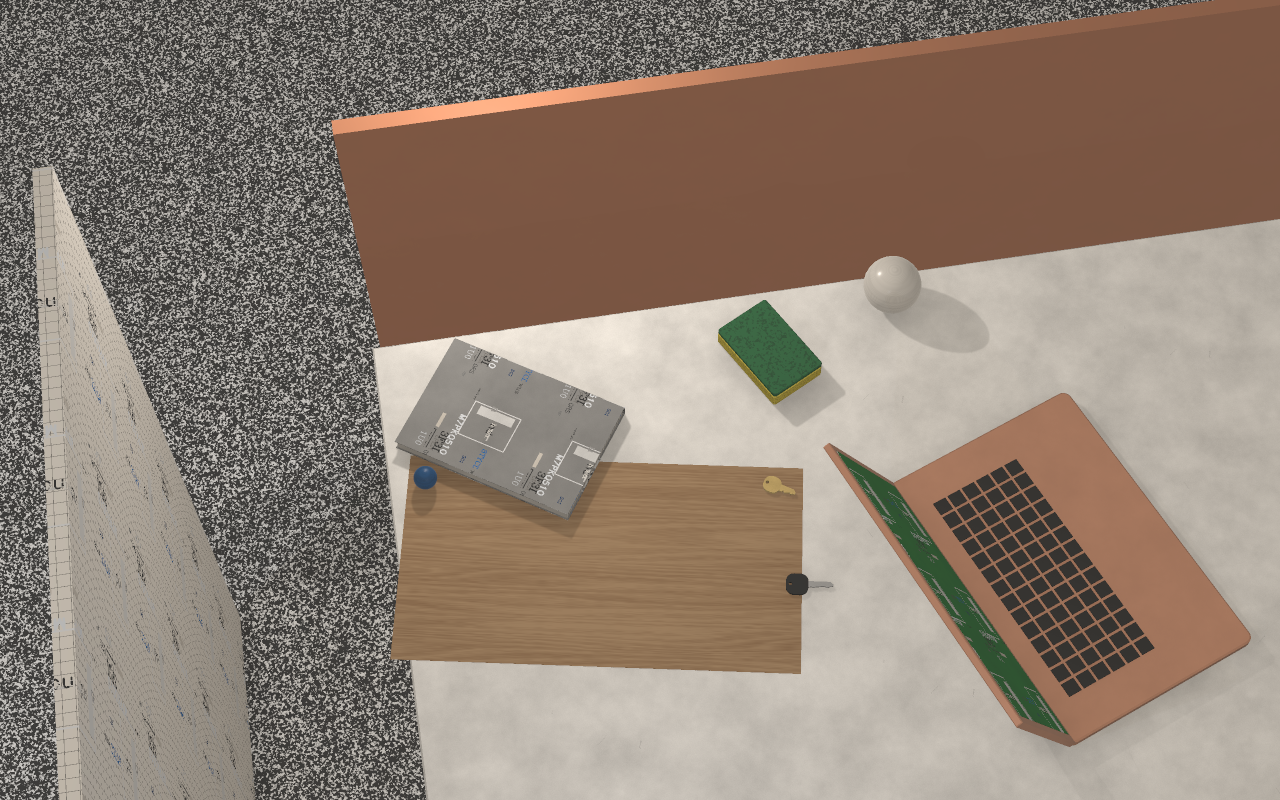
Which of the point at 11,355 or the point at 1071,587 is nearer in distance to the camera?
the point at 1071,587

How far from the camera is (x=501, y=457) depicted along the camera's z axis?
2611mm

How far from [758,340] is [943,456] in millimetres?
250

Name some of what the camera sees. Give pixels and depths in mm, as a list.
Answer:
- key (802, 584): 2547 mm
- laptop (1052, 571): 2541 mm

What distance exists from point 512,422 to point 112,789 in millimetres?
682

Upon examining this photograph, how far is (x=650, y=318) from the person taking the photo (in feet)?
8.899

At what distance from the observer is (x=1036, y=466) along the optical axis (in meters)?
2.602

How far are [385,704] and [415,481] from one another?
0.747 metres

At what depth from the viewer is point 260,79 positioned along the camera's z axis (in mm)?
3766

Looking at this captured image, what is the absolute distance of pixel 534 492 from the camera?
2590 mm

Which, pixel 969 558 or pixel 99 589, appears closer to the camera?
pixel 99 589

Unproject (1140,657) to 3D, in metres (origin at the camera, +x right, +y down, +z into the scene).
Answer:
(0.536, 0.276, 2.493)

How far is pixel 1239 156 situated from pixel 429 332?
1103mm

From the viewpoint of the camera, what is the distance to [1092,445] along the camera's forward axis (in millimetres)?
2614

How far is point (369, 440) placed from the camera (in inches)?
135.91

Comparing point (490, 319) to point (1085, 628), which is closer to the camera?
point (1085, 628)

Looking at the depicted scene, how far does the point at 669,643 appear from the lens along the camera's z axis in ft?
8.265

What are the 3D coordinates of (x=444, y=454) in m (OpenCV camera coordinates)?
(-0.220, 0.061, 2.613)
